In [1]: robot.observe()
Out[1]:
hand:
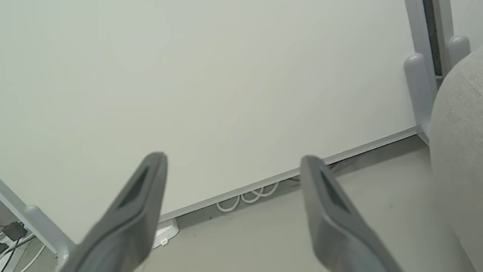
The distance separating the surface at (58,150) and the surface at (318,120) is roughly 22.9 inches.
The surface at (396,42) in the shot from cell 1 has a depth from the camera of 25.0 inches.
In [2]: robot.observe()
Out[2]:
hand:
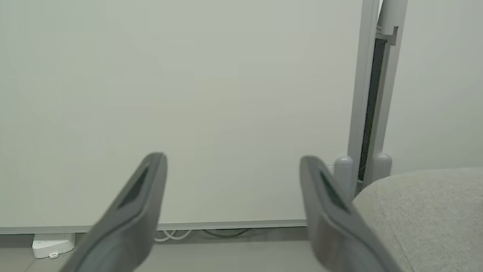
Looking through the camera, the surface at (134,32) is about 24.1 inches away.
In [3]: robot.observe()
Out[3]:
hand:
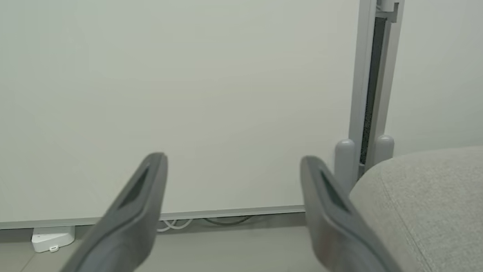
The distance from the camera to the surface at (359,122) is 27.1 inches.
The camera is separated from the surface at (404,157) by 17.6 inches.
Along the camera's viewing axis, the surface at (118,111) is 26.1 inches out.
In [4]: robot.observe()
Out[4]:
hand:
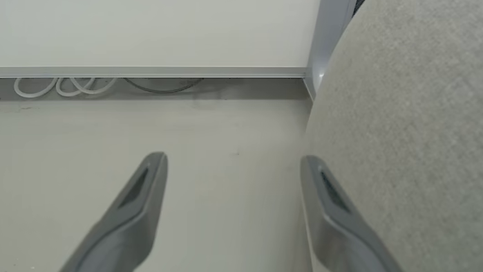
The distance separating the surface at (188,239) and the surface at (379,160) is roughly 11.8 inches.
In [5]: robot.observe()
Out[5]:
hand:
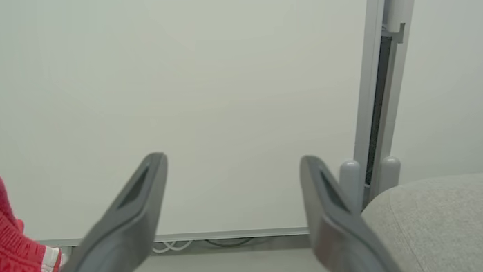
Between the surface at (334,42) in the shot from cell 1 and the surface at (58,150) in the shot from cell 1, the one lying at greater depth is the surface at (58,150) in the shot from cell 1.
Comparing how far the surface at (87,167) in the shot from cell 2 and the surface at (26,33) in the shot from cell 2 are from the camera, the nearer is the surface at (26,33) in the shot from cell 2.
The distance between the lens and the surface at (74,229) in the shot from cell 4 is 16.3 inches.
